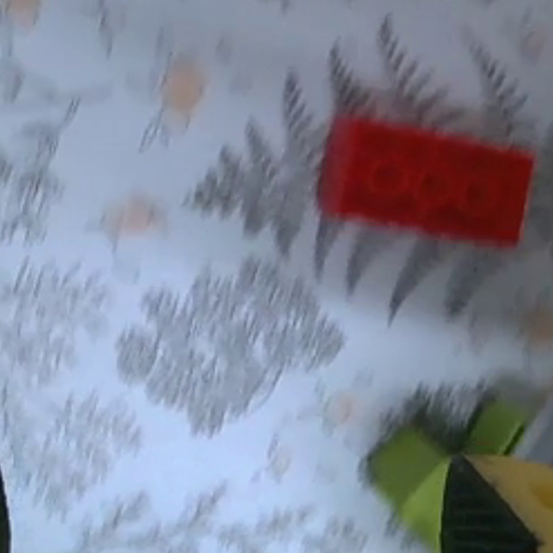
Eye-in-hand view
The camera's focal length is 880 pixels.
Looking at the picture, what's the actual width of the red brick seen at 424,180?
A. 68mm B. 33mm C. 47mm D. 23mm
B
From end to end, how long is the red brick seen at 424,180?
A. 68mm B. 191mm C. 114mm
A
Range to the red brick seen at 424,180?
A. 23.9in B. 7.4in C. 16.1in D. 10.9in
D
